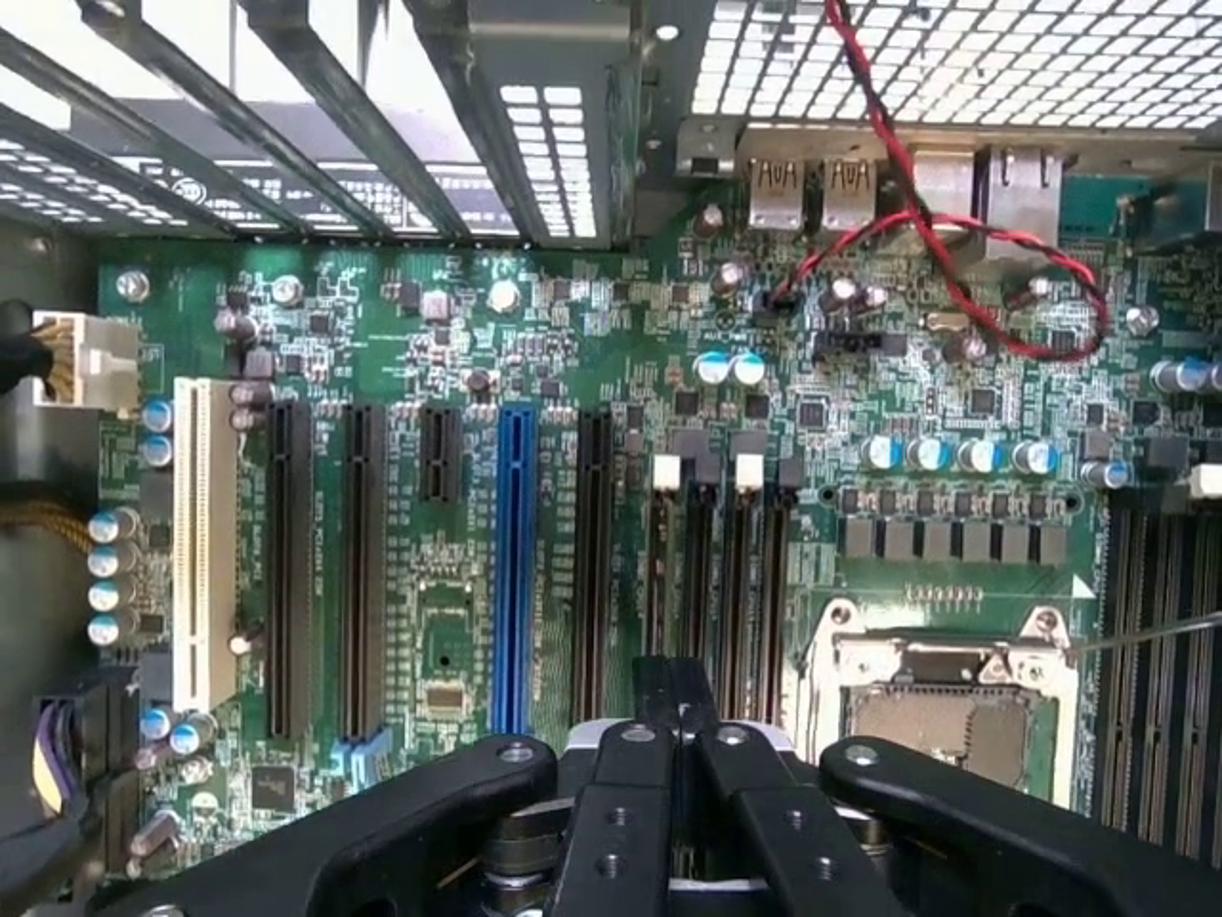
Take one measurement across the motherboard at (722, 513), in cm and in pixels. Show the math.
True size ≈ 27.4 cm
Edge pixels: (100, 557), (1133, 485)
Apparent size = √((1133 - 100)² + (557 - 485)²) = 1036 px
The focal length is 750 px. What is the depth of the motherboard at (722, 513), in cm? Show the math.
Depth = focal length · true size / apparent size = 750 · 27.4 / 1036 = 19.8 cm
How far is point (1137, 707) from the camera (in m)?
0.204
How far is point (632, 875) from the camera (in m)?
0.073
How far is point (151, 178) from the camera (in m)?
0.153
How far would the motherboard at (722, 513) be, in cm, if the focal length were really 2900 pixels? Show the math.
Depth = focal length · true size / apparent size = 2900 · 27.4 / 1036 = 76.7 cm
